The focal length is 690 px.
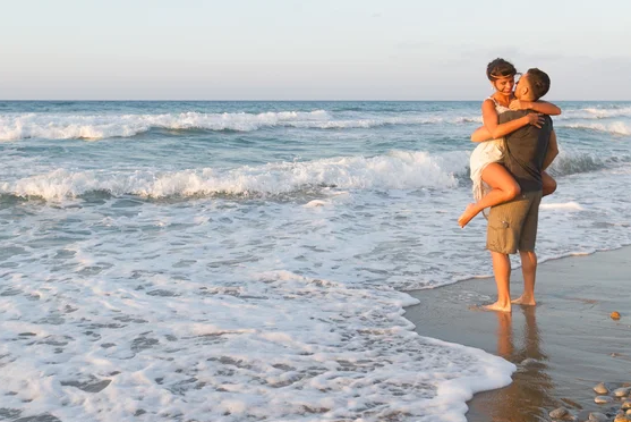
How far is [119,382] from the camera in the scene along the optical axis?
12.6ft

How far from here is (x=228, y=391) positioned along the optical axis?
3.71 metres

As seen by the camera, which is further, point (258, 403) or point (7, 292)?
point (7, 292)

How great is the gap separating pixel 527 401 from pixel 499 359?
0.64 m

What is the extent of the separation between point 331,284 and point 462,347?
1.83 metres

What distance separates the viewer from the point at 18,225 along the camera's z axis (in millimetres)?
8736

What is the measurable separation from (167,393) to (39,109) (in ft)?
161

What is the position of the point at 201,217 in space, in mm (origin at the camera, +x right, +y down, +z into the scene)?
(-1575, 86, 9450)

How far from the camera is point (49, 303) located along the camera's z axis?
5.37 metres

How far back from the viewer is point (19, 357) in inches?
166

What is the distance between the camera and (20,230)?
330 inches

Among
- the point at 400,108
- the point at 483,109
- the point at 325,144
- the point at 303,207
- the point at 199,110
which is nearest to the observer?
the point at 483,109

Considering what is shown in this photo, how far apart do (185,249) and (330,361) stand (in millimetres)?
3661

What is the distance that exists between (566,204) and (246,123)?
61.5ft

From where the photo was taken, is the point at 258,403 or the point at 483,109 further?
the point at 483,109

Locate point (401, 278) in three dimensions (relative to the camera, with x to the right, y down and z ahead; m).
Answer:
(0.79, 0.62, 6.29)

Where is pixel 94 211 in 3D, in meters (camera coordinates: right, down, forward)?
(-3.18, 0.01, 9.88)

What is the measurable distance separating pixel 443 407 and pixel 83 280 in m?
3.73

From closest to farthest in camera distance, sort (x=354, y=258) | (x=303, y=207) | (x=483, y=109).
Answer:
1. (x=483, y=109)
2. (x=354, y=258)
3. (x=303, y=207)

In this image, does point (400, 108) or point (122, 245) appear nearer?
point (122, 245)

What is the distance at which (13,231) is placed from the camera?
8300 millimetres

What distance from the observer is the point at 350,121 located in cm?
3278

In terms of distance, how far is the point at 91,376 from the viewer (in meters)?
3.96
